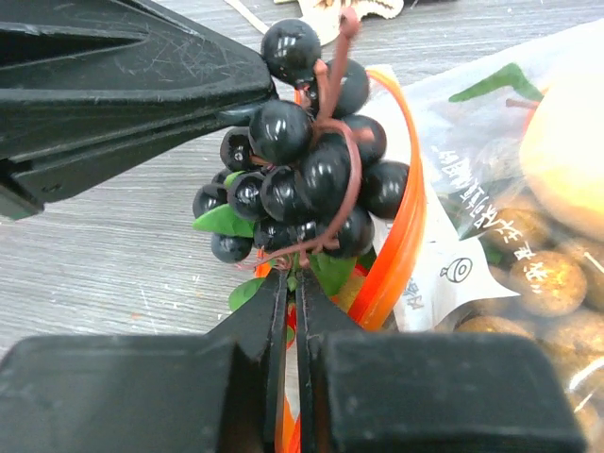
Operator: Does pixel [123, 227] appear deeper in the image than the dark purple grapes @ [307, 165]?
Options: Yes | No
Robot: Yes
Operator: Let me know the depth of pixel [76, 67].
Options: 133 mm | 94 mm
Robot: 94 mm
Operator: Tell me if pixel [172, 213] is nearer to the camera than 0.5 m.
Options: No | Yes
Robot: Yes
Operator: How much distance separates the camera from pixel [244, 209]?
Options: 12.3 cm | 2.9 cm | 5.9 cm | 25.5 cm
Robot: 12.3 cm
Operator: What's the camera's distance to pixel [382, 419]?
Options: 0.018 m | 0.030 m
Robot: 0.030 m
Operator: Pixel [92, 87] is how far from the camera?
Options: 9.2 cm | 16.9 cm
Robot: 9.2 cm
